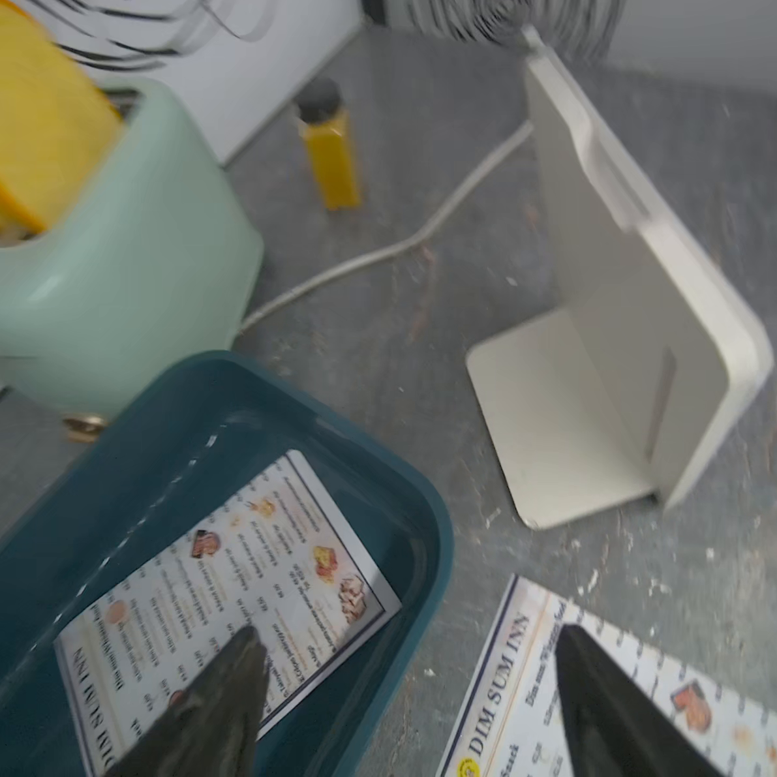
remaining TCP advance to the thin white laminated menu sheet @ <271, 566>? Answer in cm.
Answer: 16.3 cm
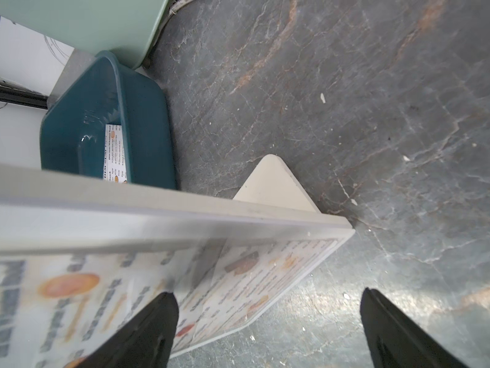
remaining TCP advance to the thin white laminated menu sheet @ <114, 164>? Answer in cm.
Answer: 29.7 cm
